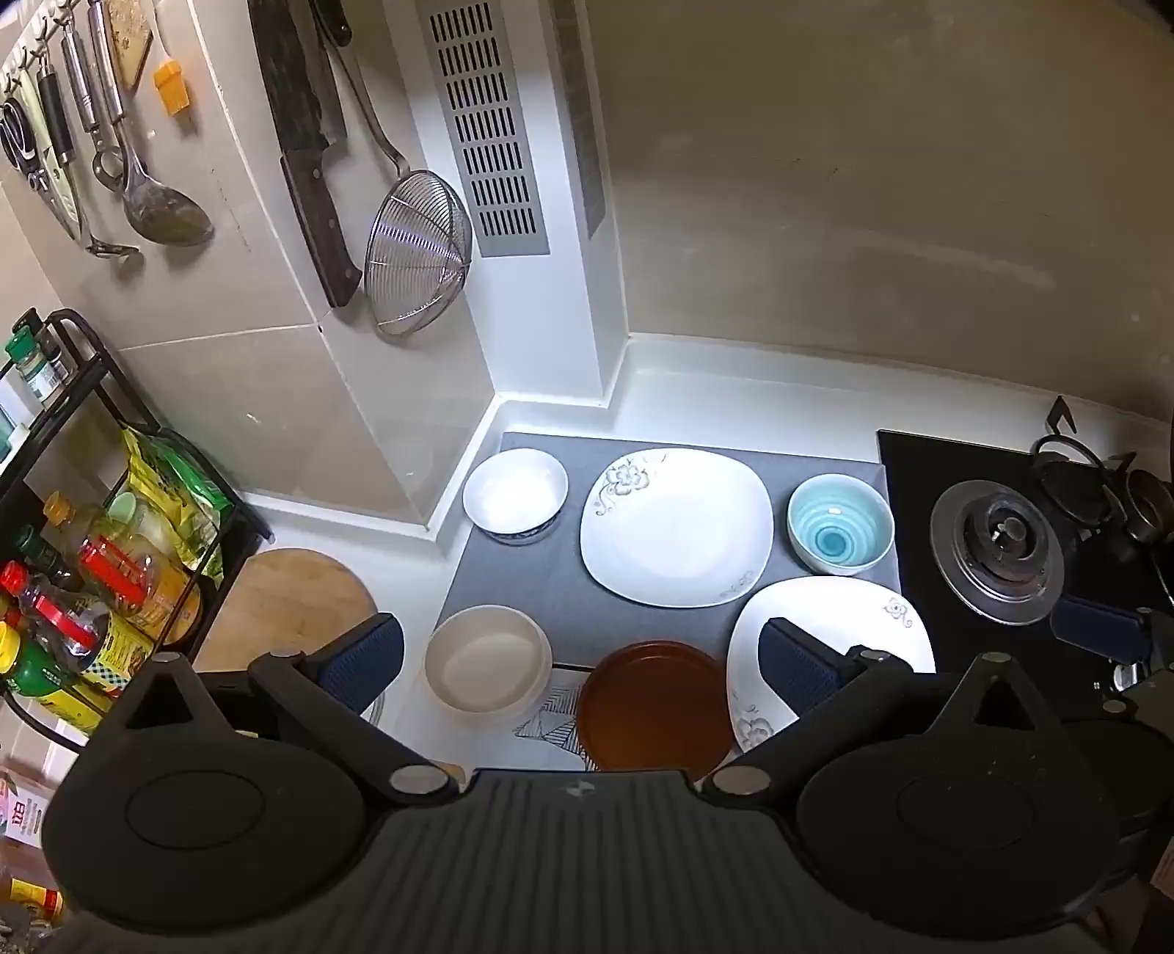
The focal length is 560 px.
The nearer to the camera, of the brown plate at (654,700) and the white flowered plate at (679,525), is the brown plate.
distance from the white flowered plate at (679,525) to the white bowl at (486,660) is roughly 25.7 cm
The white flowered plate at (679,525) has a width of 21.0 cm.
